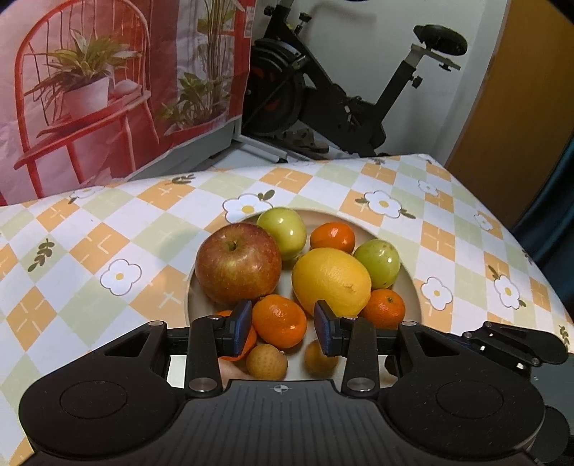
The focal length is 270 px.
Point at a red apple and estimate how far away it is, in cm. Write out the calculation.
Location: (238, 262)
Edge pixels: (197, 278), (278, 248)
Size in the image = sqrt((278 - 197)^2 + (278 - 248)^2) = 86 px
Physical size ≈ 6.2 cm
Depth = focal length * physical size / size in the image = 270 * 6.2 / 86 = 19.5 cm
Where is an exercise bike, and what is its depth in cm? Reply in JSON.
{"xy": [278, 96], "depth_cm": 109.6}
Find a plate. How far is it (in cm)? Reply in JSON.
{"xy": [198, 304], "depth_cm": 19.6}
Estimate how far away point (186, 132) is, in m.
0.903
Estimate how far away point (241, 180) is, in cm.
34.0
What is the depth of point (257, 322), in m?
0.180
